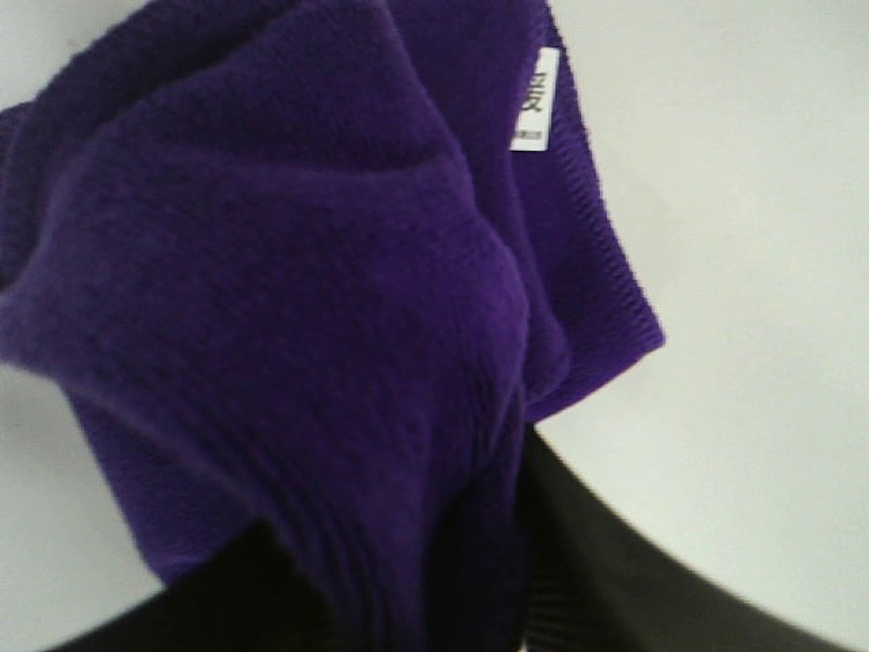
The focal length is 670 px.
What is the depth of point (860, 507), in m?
0.228
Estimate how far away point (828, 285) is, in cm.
21.9
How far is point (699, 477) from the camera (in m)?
0.214
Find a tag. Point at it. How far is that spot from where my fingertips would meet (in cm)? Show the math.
Where the fingertips would meet: at (431, 472), depth ≈ 12.1 cm
Tag: at (538, 98), depth ≈ 17.8 cm
Ahead = object depth - fingertip depth = 17.8 - 12.1 = 5.7 cm
Right of the fingertips ≈ 2.8 cm
Down from the fingertips ≈ -8.4 cm
Straight-line distance = sqrt(ahead^2 + right^2 + down^2) = sqrt(5.7^2 + 2.8^2 + (-8.4)^2) = 10.5 cm
